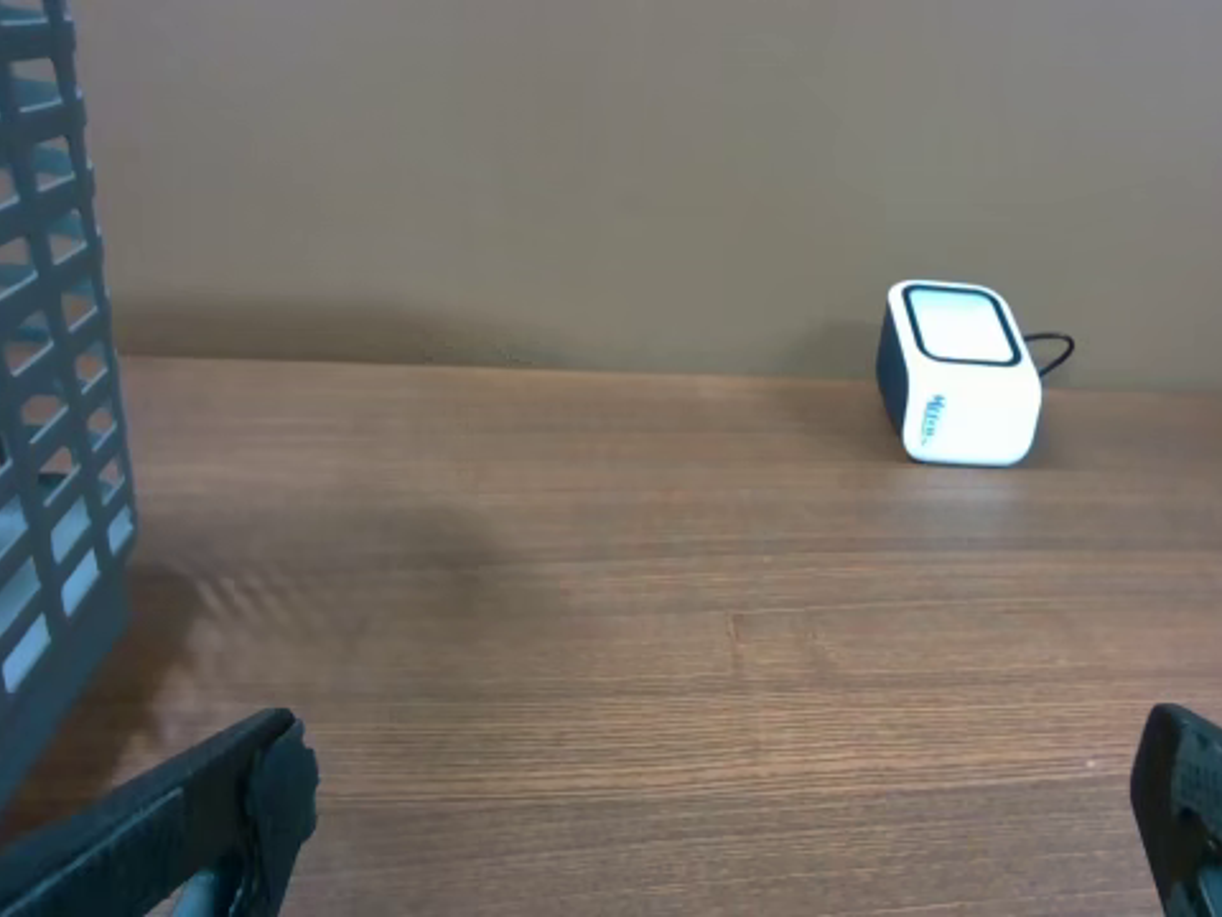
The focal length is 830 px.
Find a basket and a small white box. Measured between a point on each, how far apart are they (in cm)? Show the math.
Basket: pixel (19, 454), depth ≈ 24.7 cm
Small white box: pixel (958, 378), depth ≈ 52.2 cm
Difference in the image plane ≈ 36.5 cm
Depth difference = 52.2 - 24.7 = 27.5 cm
Straight-line distance = √(difference in the image plane² + depth difference²) = √(36.5² + 27.5²) = 45.7 cm
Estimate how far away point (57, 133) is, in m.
0.258
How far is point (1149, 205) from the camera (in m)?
0.630
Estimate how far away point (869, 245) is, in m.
0.621
